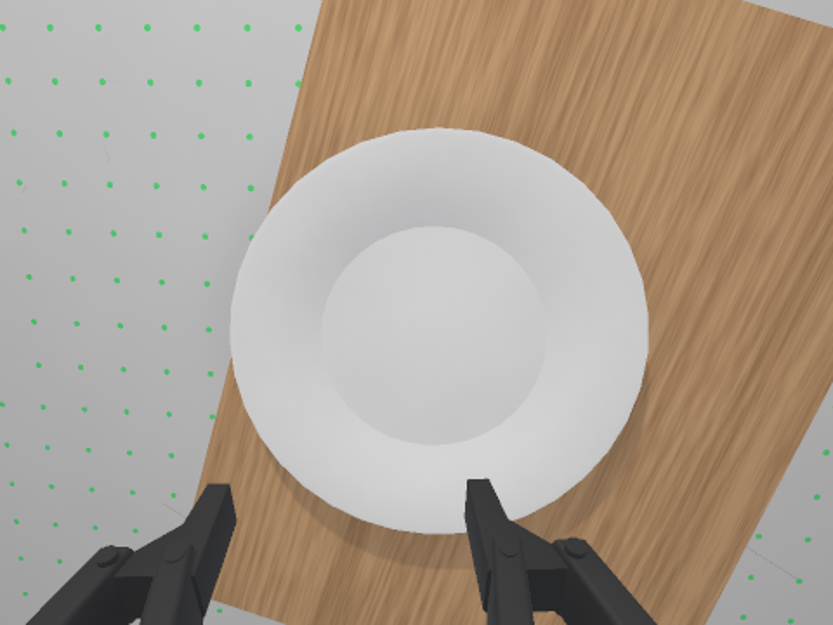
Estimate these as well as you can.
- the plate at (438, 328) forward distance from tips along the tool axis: 0.11 m
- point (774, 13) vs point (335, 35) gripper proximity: point (335, 35)
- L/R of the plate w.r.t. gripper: right
